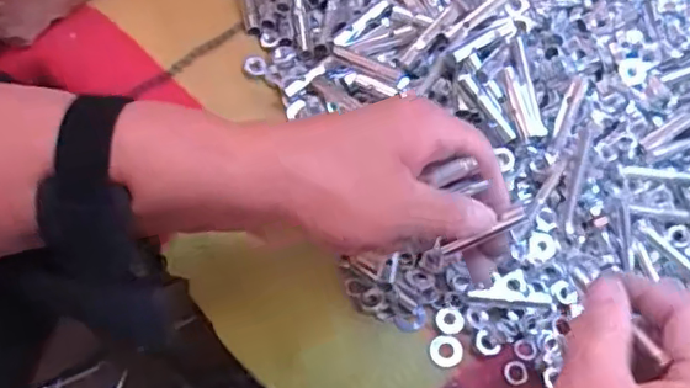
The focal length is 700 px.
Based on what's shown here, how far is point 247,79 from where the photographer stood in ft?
1.434

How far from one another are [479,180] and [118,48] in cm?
23.9

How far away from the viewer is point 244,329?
38.5 centimetres

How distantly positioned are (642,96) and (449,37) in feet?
0.372

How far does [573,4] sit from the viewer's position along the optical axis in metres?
0.411

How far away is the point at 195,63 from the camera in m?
0.435

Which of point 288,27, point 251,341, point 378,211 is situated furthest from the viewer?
point 288,27

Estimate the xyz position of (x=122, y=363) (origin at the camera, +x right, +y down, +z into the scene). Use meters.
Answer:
(-0.187, 0.143, 0.594)

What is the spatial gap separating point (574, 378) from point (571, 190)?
0.469 feet

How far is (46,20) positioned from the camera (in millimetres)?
432

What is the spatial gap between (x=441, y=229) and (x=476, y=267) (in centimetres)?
4.7

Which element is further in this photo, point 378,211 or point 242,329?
point 242,329

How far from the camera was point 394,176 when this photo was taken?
0.950 feet

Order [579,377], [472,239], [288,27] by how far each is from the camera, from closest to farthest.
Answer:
[579,377], [472,239], [288,27]

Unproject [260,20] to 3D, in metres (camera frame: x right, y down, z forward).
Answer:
(-0.054, -0.111, 0.449)

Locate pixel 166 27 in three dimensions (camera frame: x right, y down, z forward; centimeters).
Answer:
(-11.4, -10.7, 45.4)

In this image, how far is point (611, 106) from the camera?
15.02 inches

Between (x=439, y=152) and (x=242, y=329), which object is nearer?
(x=439, y=152)

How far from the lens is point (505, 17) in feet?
1.344

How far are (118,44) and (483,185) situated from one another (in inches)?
9.57

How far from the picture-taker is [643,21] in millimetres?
390

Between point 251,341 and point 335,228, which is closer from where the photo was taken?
point 335,228
